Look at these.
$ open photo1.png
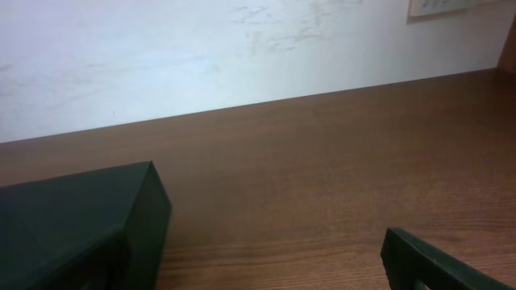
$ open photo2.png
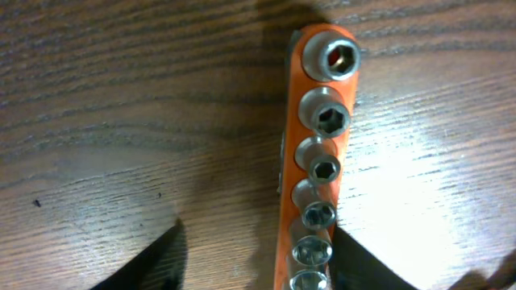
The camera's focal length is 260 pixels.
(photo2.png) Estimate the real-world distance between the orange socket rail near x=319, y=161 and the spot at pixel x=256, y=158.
0.026 m
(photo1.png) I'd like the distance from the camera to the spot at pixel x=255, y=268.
0.270 m
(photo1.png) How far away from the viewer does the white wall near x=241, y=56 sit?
0.572 m
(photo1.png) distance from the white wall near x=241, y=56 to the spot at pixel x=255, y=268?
0.442 m
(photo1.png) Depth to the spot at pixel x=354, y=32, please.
0.551 m
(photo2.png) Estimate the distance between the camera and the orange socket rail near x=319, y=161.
0.063 m
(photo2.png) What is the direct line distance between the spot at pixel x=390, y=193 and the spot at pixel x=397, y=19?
0.055 m
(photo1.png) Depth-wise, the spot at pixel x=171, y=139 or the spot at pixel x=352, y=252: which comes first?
the spot at pixel x=352, y=252
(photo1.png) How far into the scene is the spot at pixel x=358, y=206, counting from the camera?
0.318 m
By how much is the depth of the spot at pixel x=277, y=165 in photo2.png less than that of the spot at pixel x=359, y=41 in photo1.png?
0.475 m
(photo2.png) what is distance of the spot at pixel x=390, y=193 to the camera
0.089 m
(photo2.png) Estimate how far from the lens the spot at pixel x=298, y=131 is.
0.067 m
